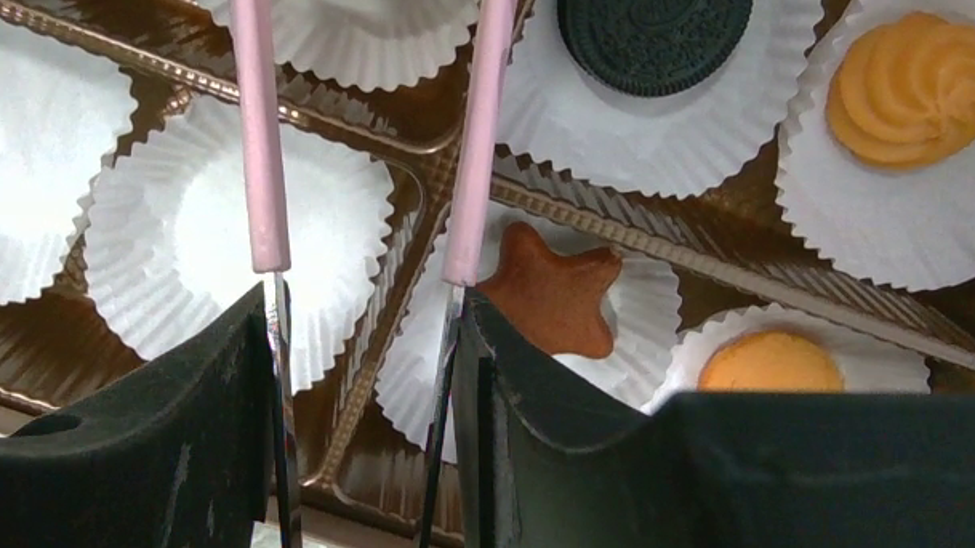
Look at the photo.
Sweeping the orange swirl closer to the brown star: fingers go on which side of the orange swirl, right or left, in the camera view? right
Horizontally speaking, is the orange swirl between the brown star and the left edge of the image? no
